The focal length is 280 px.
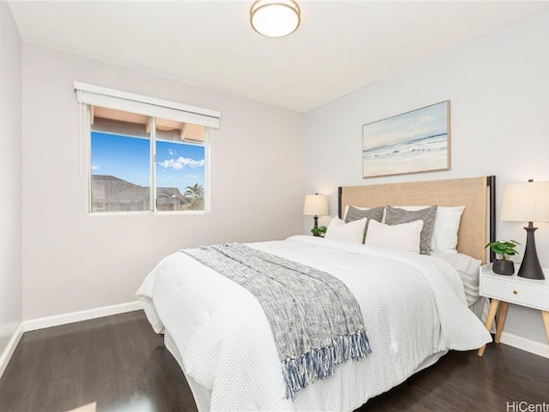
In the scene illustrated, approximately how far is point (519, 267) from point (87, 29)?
394cm

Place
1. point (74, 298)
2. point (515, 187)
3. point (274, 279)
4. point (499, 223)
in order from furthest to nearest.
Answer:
1. point (74, 298)
2. point (499, 223)
3. point (515, 187)
4. point (274, 279)

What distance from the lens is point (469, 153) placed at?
2556mm

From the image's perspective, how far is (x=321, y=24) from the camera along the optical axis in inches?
91.3

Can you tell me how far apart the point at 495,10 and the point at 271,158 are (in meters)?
2.79

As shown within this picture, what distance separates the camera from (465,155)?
2586 millimetres

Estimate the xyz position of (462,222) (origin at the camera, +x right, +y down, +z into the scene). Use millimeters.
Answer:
(1702, 149, 2530)

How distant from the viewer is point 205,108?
11.7 ft

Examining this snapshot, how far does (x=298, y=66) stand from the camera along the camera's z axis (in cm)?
301

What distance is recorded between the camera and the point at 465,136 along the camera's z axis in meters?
2.58

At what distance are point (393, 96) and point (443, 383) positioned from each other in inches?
109

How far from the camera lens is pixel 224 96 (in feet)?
12.2

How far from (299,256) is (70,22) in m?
2.68

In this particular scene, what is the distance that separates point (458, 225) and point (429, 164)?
0.68m

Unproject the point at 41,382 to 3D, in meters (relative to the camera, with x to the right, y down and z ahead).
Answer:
(-1.50, 1.14, 1.84)

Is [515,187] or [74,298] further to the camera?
[74,298]

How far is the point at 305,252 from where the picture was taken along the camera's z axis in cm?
241

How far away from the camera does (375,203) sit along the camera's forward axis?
3.31 m

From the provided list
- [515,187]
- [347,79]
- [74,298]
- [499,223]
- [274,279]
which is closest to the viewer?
[274,279]

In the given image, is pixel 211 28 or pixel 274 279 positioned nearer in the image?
pixel 274 279

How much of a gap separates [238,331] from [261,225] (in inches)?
115

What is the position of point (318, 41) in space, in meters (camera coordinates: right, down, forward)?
(0.40, -1.49, 2.56)

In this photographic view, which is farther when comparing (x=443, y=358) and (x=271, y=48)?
(x=271, y=48)
